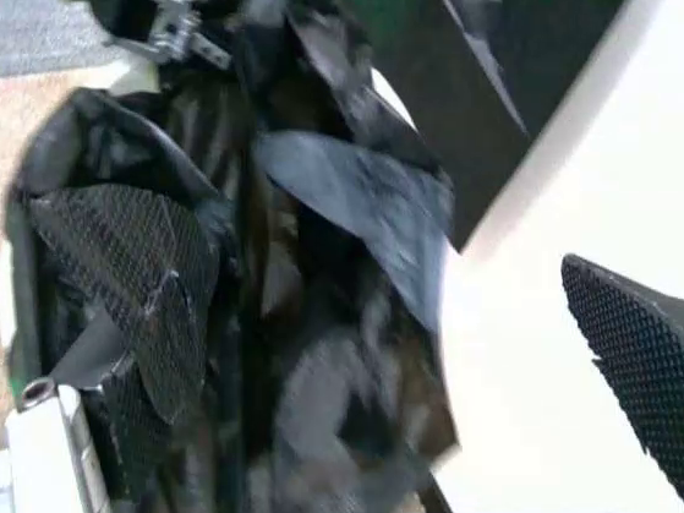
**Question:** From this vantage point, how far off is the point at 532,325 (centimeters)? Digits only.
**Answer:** 44.4

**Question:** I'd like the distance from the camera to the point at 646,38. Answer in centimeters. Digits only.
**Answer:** 31.4

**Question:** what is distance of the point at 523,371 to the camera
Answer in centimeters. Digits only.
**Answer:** 46.6

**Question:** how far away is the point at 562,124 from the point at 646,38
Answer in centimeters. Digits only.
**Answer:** 7.9

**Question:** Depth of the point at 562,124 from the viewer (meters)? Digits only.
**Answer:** 0.376

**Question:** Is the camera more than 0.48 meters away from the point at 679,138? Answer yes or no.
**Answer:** No.

